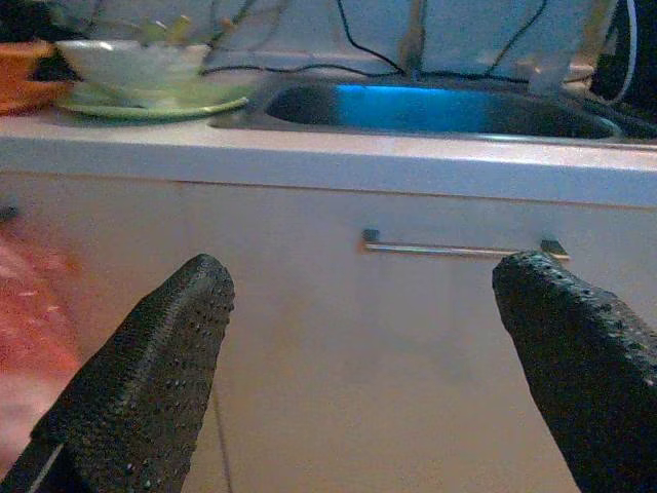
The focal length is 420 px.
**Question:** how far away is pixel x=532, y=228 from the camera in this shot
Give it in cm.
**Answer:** 40.5cm.

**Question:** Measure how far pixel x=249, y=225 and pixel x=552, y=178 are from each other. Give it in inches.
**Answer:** 11.4in.

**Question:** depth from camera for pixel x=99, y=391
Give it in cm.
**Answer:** 6.0cm.

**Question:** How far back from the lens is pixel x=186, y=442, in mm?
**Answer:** 74mm.

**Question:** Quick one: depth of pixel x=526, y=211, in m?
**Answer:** 0.394m.

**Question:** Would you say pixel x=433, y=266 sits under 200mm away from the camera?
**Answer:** No.

